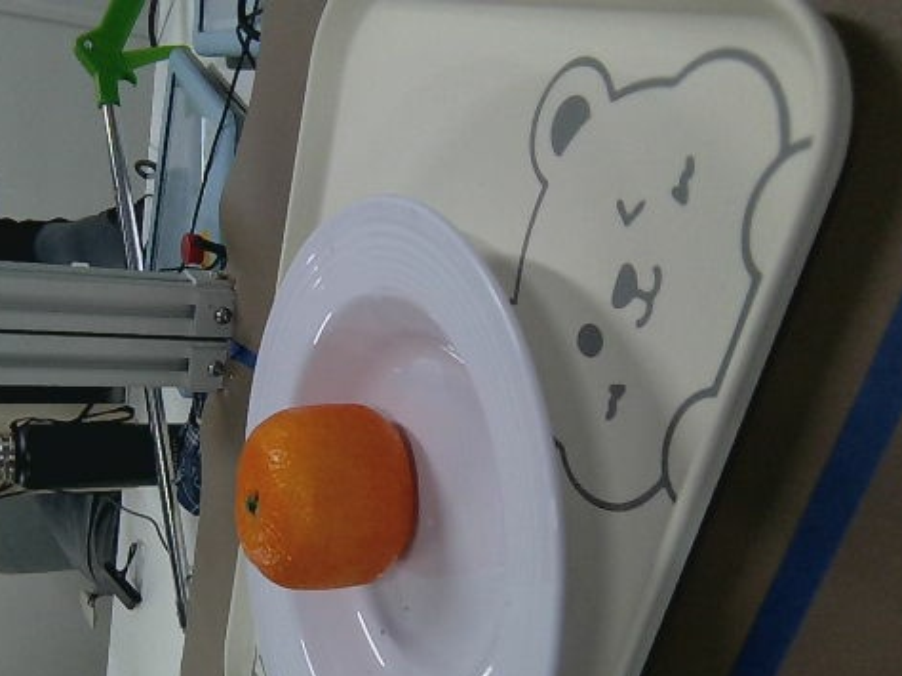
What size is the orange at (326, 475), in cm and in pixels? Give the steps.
Actual size ≈ 6.6 cm
Edges: (326, 404), (326, 587)
Apparent size = 587 − 404 = 183 px
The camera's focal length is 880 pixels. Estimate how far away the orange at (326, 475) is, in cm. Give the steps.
Depth = focal length × actual size / apparent size = 880 × 6.6 / 183 = 31.7 cm
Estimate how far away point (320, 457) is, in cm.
30.5
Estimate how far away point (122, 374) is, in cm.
49.8
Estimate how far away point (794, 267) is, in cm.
17.6
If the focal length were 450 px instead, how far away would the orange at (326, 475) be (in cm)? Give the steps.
Depth = focal length × actual size / apparent size = 450 × 6.6 / 183 = 16.2 cm
